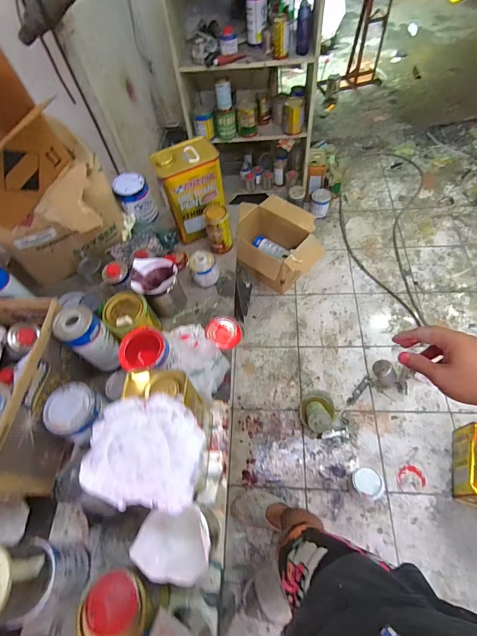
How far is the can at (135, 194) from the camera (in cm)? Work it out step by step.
Edge pixels: (123, 172), (148, 223)
True size ≈ 17.9 cm
Apparent size = √((148 - 123)² + (223 - 172)²) = 57 px
Focal length ≈ 330 px
Depth = focal length · true size / apparent size = 330 · 17.9 / 57 = 103.6 cm
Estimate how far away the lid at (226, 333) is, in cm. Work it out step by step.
Edge pixels: (205, 333), (242, 333)
True size ≈ 9.6 cm
Apparent size = 242 - 205 = 37 px
Depth = focal length · true size / apparent size = 330 · 9.6 / 37 = 85.6 cm
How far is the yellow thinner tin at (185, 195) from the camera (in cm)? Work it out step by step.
Edge pixels: (169, 146), (203, 236)
True size ≈ 27.6 cm
Apparent size = √((203 - 169)² + (236 - 146)²) = 96 px
Depth = focal length · true size / apparent size = 330 · 27.6 / 96 = 94.9 cm
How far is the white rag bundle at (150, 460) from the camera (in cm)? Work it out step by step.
Edge pixels: (81, 459), (202, 459)
True size ≈ 17.6 cm
Apparent size = 202 - 81 = 121 px
Depth = focal length · true size / apparent size = 330 · 17.6 / 121 = 48.0 cm
